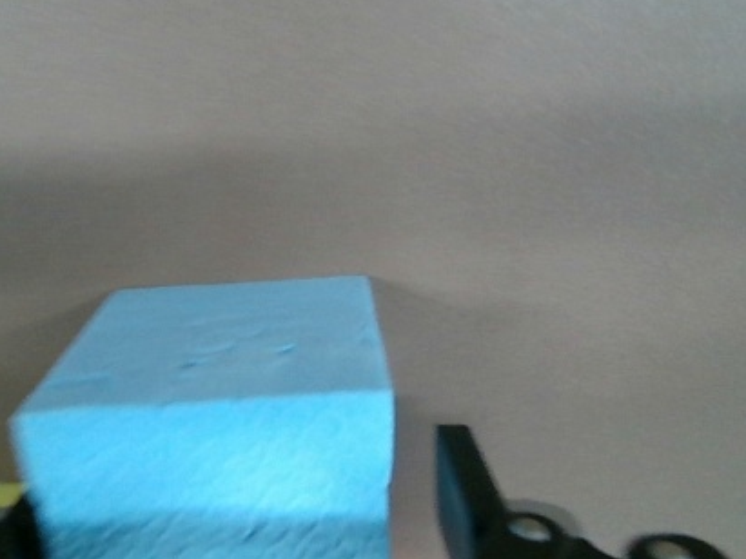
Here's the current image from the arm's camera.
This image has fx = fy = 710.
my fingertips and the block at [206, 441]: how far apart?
6.2 cm
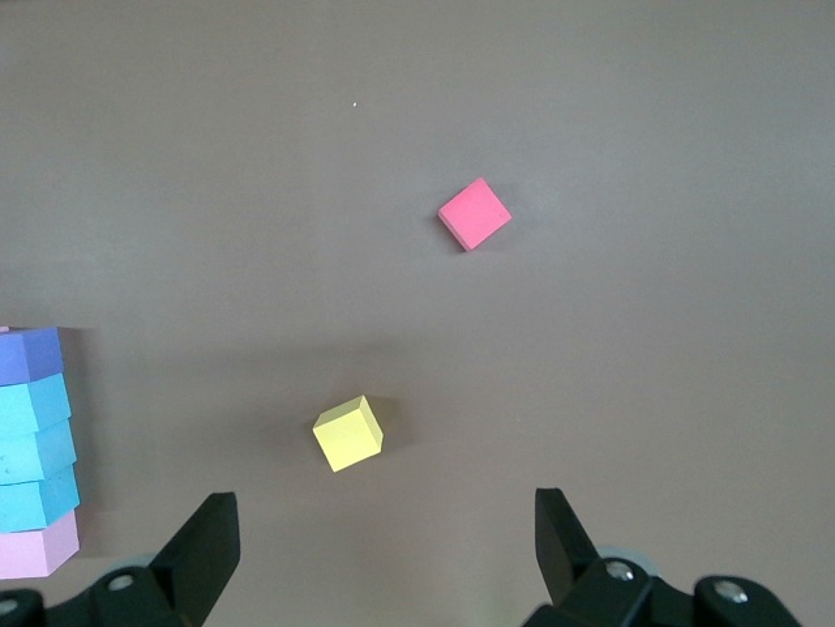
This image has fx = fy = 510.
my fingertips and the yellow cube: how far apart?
44.8 cm
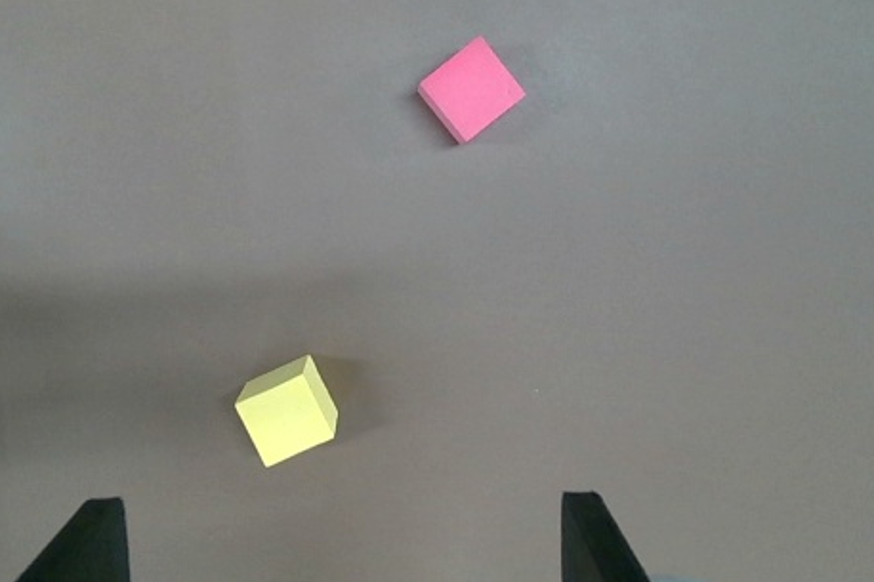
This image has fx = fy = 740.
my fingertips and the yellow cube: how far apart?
44.7 cm
